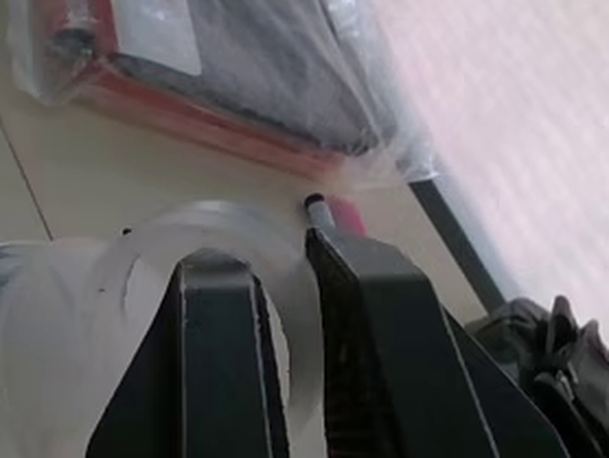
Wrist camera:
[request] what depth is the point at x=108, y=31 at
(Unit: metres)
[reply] I'd say 0.441 m.
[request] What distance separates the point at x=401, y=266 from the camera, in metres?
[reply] Close to 0.087 m.
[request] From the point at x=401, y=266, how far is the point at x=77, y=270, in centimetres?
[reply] roughly 5.2 cm
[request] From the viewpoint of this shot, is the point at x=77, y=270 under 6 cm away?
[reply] No.
